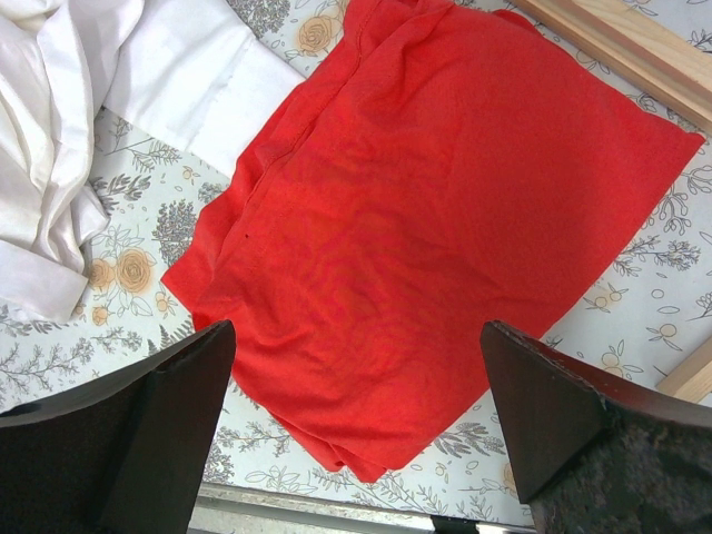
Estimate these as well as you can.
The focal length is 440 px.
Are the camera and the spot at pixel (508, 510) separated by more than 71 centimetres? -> No
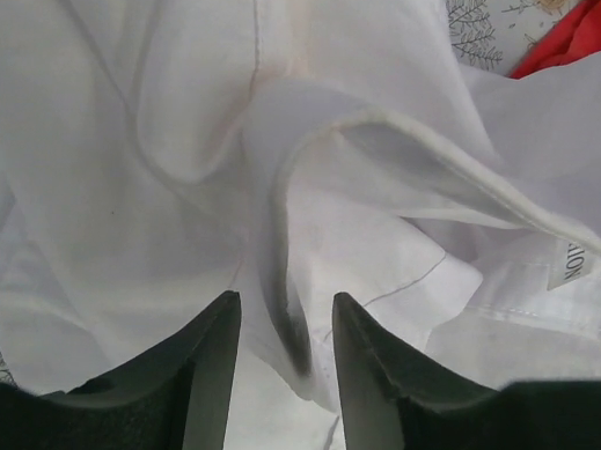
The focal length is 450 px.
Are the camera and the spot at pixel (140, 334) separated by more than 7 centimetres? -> Yes
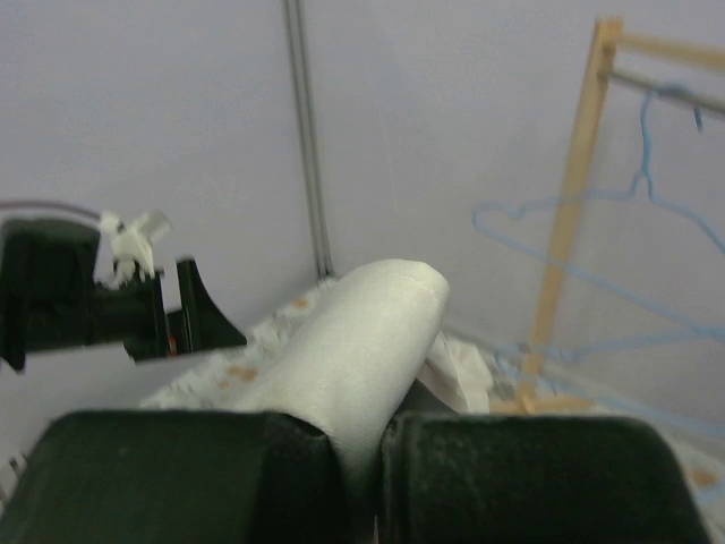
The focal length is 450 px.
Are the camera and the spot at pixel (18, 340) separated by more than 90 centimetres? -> No
